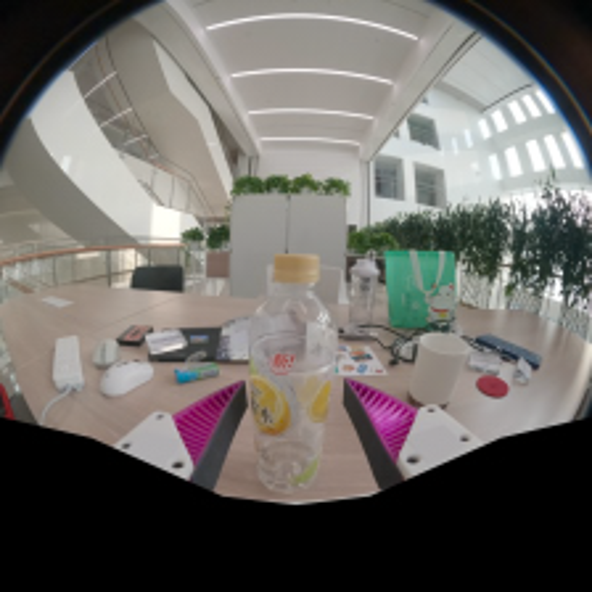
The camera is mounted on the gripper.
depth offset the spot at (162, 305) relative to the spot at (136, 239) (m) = -2.5
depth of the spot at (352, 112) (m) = 5.4
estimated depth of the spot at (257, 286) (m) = 3.2
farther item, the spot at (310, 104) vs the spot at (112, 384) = spot at (310, 104)
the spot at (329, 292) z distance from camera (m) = 1.1
